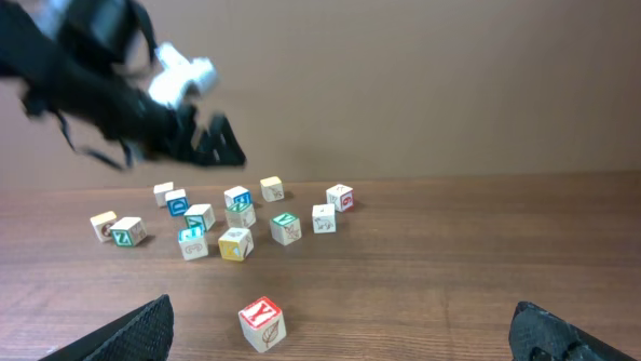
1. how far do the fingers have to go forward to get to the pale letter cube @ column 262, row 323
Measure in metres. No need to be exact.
0.16 metres
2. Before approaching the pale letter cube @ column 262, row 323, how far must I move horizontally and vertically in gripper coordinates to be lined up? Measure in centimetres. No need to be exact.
left by 7 centimetres and down by 16 centimetres
